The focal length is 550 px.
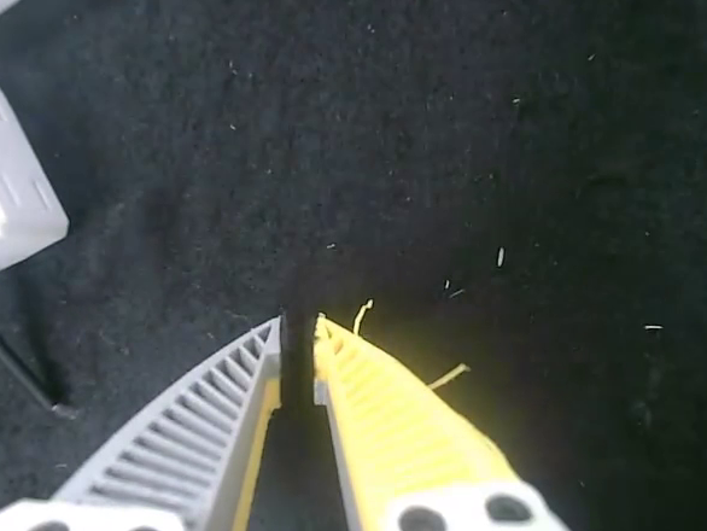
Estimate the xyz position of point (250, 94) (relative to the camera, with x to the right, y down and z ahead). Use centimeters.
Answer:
(-2.4, -4.0, 12.9)

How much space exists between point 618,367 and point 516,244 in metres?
0.036

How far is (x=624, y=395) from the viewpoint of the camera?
0.127 m

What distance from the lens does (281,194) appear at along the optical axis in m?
0.129

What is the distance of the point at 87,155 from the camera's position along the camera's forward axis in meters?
0.129

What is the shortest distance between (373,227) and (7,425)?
0.099 meters

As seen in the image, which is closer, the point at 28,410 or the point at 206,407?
the point at 206,407

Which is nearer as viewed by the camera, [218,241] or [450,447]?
[450,447]

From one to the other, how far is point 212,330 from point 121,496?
2.17 inches

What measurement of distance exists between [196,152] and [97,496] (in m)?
0.079

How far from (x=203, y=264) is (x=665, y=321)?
0.107 m

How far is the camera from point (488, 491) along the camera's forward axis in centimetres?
7.6

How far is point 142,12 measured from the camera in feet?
0.422

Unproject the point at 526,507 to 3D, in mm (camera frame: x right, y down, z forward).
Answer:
(23, 32, 74)

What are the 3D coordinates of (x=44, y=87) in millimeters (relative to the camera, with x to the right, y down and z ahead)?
(-74, -42, 129)

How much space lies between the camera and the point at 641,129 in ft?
0.419

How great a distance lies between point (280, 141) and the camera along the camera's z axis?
0.129m

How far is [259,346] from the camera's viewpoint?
114mm

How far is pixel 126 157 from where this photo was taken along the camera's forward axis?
12.9 centimetres
